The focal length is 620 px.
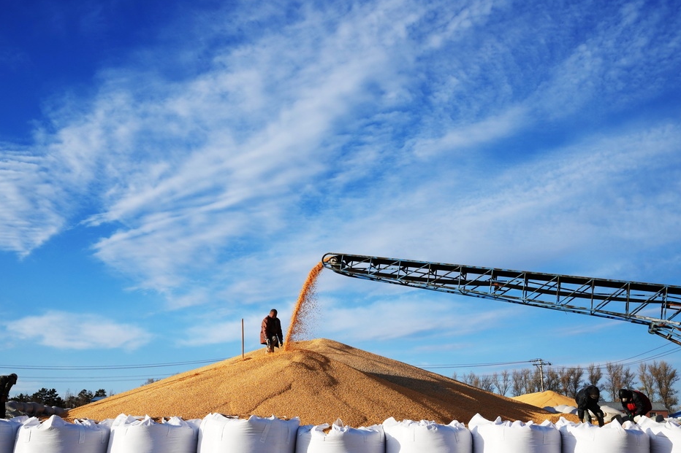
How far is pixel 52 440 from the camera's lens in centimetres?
556

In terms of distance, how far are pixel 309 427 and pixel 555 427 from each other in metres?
2.48

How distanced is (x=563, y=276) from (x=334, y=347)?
6054 mm

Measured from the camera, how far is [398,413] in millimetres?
8807

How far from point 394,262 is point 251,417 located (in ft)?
30.6

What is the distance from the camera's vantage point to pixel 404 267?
14990 mm

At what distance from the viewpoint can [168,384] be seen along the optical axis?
12.0 meters

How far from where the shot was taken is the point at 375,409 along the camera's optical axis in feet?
28.9

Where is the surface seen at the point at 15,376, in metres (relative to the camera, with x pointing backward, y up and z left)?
(-8.73, -2.18, 4.69)

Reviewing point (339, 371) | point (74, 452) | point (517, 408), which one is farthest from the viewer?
point (517, 408)

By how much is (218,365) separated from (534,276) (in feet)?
25.7

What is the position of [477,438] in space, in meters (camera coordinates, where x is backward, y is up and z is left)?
(-6.13, -2.11, -1.35)

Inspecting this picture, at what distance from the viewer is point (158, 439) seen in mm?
5733

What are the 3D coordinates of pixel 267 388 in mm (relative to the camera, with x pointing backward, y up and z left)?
(-9132, -2422, 1084)

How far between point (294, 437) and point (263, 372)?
13.0 feet

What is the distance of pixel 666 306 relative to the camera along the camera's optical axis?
1549 cm

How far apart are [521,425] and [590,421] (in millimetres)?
2130

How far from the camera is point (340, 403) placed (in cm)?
877

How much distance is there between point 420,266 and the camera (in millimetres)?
15060

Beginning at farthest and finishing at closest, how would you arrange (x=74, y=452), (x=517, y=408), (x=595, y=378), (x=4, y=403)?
(x=595, y=378), (x=517, y=408), (x=4, y=403), (x=74, y=452)

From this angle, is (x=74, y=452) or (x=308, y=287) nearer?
(x=74, y=452)

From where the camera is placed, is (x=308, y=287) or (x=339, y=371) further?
(x=308, y=287)

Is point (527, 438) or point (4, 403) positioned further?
point (4, 403)
